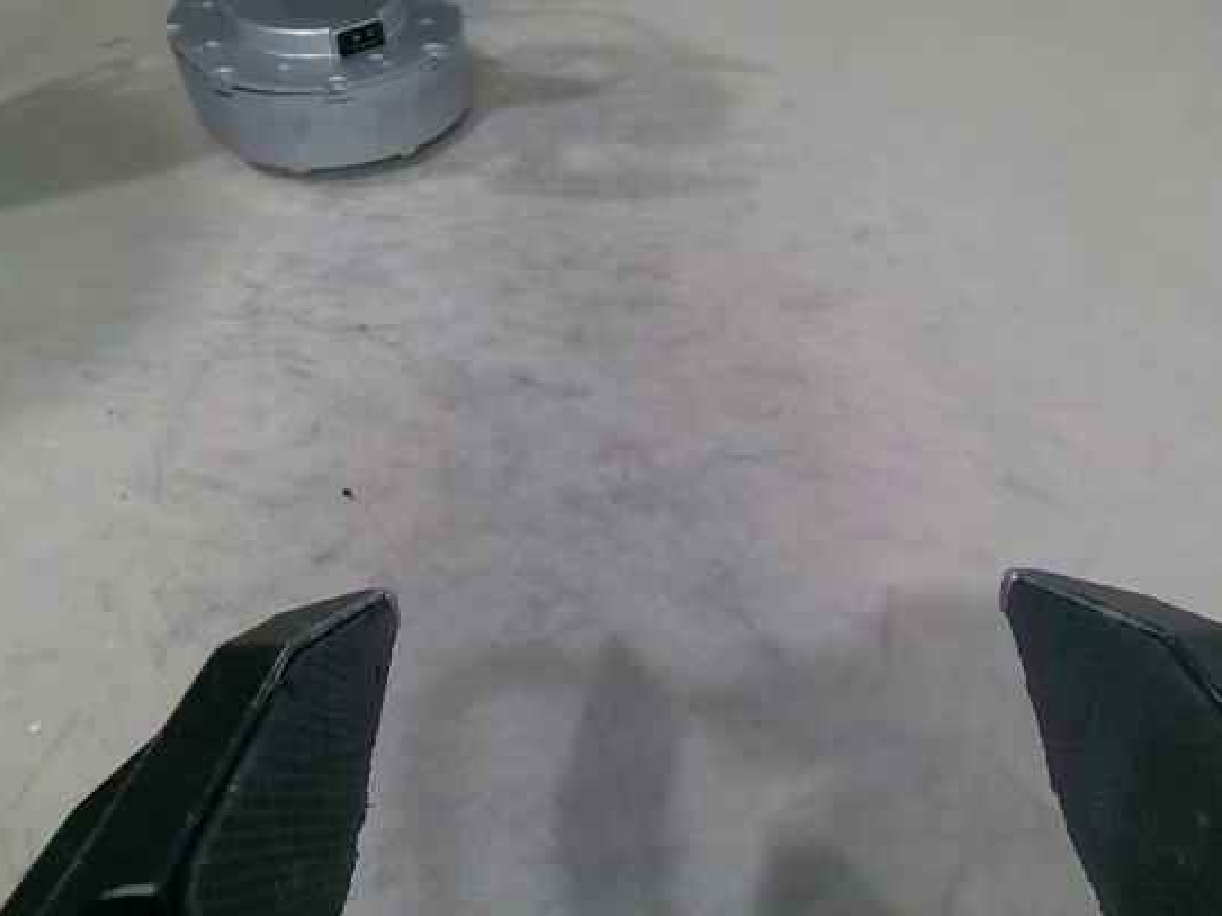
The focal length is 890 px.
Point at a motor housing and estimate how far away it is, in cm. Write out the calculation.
Position in the image: (322, 102)
Endpoints: (185, 86), (469, 86)
Size in pixels = 469 - 185 = 284 px
Physical size: about 8.9 cm
Distance = focal length * physical size / size in pixels = 890 * 8.9 / 284 = 27.9 cm
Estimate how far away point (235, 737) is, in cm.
6.8
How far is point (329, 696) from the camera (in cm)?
8.4
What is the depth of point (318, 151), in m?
0.276
